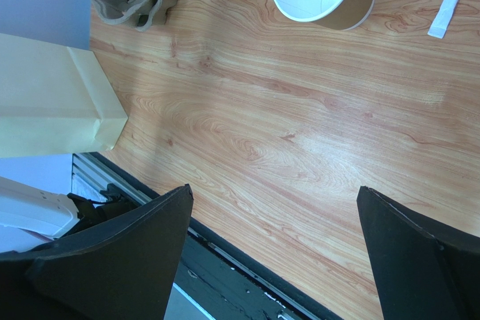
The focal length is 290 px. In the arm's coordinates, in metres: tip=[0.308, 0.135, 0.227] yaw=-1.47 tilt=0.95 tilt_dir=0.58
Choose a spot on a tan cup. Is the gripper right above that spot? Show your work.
Tan cup: at (338, 14)
Going straight down, the gripper lands at: (378, 160)
Offset right in the image ≈ -0.019 m
Offset up in the image ≈ 0.141 m
Image right, in the arm's axes = (cos(yaw), sin(yaw)) = (cos(-1.47), sin(-1.47)) = (0.101, -0.995)
Image up, in the arm's axes = (-sin(yaw), cos(yaw)) = (0.995, 0.101)
Move = offset right * image right + offset up * image up = -0.019 * (0.101, -0.995) + 0.141 * (0.995, 0.101) = (0.138, 0.033) m
Goal = tip + move = (0.308, 0.135) + (0.138, 0.033) = (0.446, 0.168) m
Distance to move = sqrt(0.138^2 + 0.033^2) = 0.142 m
Lined up (within 0.02 m)? 0.142 >= 0.02, so no
